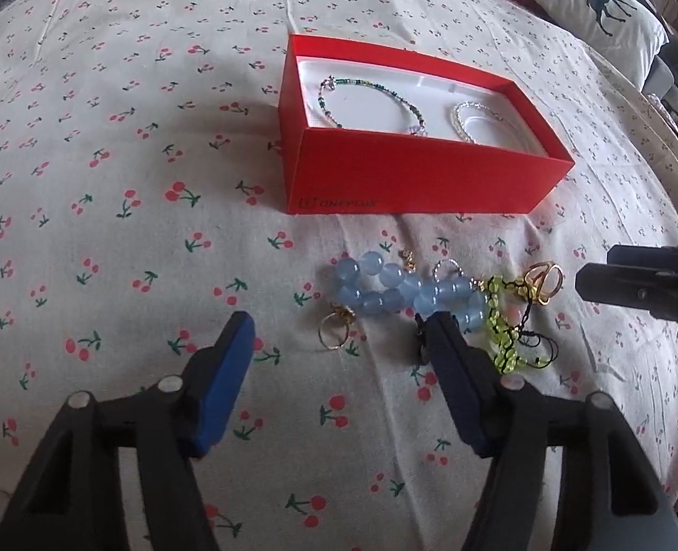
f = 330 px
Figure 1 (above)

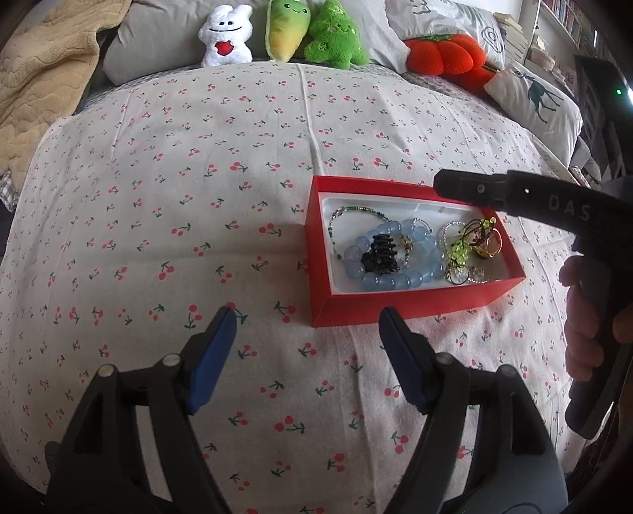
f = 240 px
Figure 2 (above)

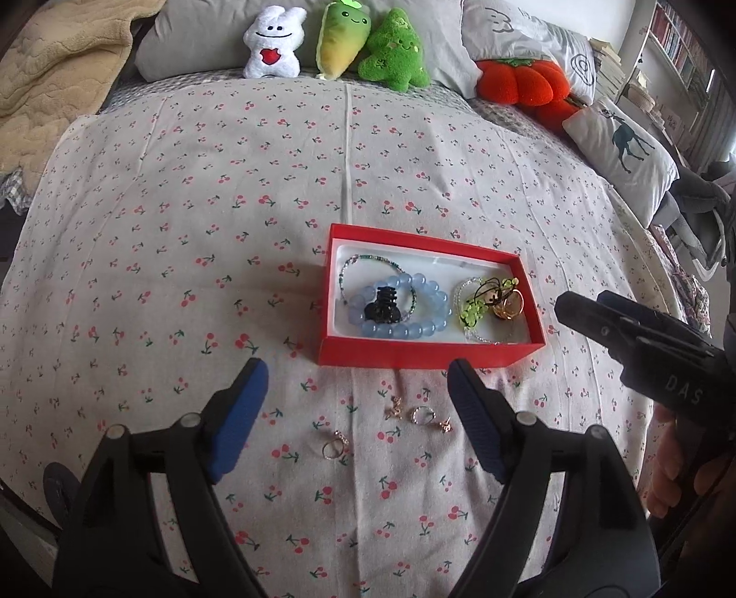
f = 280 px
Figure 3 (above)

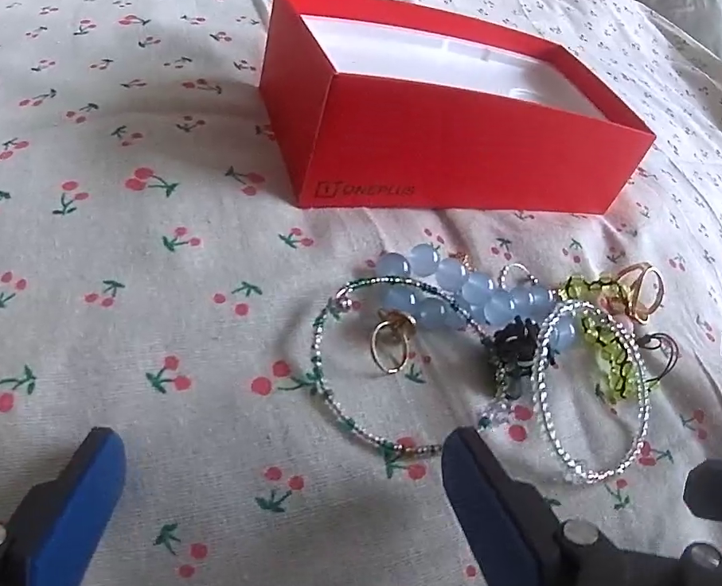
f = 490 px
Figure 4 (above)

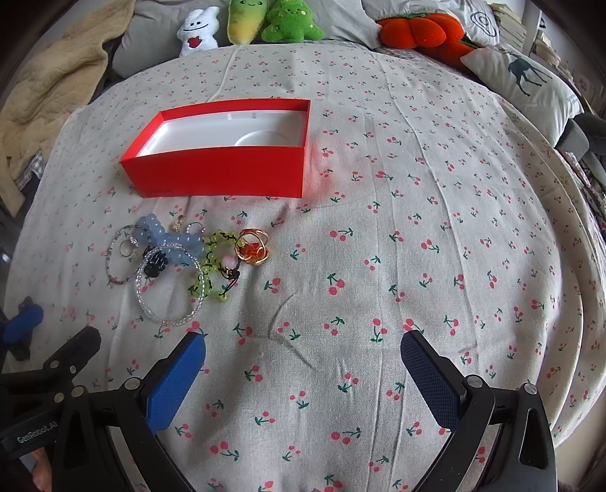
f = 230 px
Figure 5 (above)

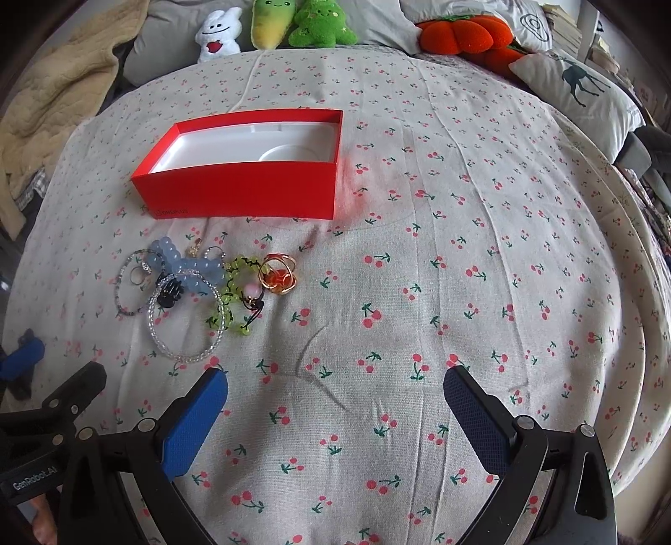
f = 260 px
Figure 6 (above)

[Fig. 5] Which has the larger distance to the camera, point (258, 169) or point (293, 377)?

It would be point (258, 169).

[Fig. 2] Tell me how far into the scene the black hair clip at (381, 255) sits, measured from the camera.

Maybe 13.8 centimeters.

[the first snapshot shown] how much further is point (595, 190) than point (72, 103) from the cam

By about 8.7 centimeters.

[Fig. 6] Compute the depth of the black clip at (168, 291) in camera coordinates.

That's 15.8 centimeters.

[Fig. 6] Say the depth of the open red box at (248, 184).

About 16.8 centimeters from the camera.

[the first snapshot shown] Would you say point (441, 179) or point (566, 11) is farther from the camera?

Point (566, 11) is deeper.

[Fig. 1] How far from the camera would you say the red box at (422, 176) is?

I'd say 15.4 centimeters.

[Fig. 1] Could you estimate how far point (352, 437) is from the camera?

About 12.5 centimeters.

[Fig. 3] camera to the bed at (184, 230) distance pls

Somewhere near 23.9 centimeters.

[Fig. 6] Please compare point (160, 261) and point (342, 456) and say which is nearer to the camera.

point (342, 456)

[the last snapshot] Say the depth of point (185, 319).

16.1 centimeters, roughly.

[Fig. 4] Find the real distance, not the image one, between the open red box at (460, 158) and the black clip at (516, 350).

About 7.6 centimeters, straight-line.

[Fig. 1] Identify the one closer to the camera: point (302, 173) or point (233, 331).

Point (233, 331) sits closer.

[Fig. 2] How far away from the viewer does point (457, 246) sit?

It's 16.1 centimeters away.

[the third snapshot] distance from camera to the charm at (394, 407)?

About 19.8 centimeters from the camera.

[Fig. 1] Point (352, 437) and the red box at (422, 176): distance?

roughly 12.4 centimeters

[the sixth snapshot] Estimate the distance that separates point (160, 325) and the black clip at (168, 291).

I get 2.7 centimeters.

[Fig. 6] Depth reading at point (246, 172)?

15.8 centimeters, roughly.

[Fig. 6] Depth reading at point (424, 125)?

Looks like 27.2 centimeters.

